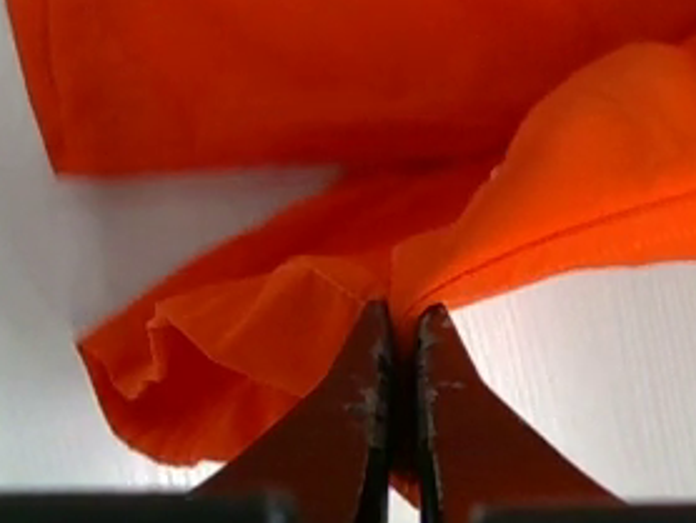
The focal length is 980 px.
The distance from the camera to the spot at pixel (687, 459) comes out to 47.1 cm.
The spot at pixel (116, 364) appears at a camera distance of 39.2 cm.
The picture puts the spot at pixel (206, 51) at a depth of 41.5 cm.
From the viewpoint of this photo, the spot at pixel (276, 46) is 42.0 cm away.
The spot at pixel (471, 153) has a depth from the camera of 44.0 cm.
